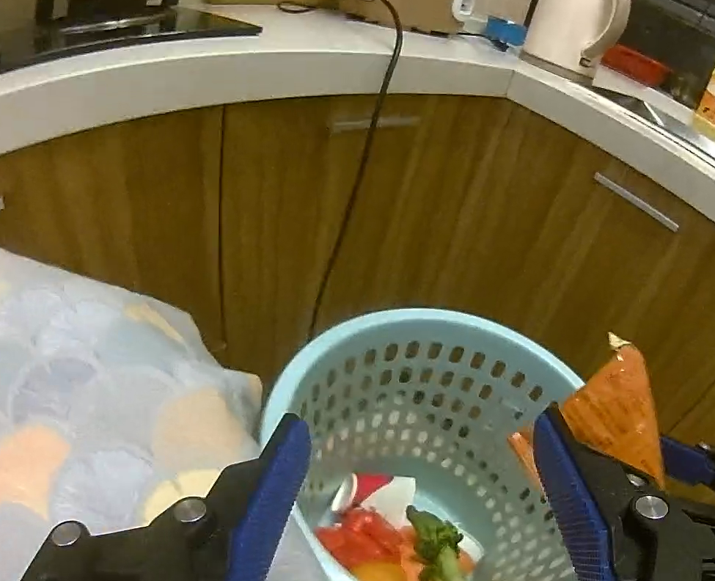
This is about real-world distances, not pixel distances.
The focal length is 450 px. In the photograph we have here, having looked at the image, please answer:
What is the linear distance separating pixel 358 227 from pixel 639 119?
455 mm

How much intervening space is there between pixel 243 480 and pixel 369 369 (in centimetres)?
29.8

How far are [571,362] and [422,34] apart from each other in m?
0.636

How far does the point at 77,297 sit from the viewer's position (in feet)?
0.810

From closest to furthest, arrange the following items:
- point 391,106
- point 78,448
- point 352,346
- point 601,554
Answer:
point 601,554 → point 78,448 → point 352,346 → point 391,106

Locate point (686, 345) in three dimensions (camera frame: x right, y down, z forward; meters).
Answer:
(0.462, 0.076, 0.514)

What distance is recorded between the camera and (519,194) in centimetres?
68.1

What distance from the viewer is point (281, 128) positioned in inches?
18.07

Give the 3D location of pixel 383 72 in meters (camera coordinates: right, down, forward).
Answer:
(0.024, -0.250, 0.478)

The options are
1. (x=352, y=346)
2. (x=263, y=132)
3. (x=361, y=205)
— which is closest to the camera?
(x=352, y=346)

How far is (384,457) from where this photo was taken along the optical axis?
0.473 metres

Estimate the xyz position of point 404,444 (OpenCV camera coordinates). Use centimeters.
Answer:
(4.8, 16.7, 46.8)

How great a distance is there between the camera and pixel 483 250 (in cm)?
77.5

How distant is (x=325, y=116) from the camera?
1.590ft

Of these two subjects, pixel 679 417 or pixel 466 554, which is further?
pixel 679 417

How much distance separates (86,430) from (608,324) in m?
0.673

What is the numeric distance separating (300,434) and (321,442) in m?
0.282

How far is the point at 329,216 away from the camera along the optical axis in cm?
59.3

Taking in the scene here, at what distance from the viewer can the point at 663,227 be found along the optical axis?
503 mm

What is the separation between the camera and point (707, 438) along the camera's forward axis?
20.01 inches

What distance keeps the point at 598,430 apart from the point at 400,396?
0.268 metres

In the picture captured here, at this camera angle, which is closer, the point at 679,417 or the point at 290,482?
the point at 290,482

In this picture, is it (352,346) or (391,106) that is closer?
(352,346)
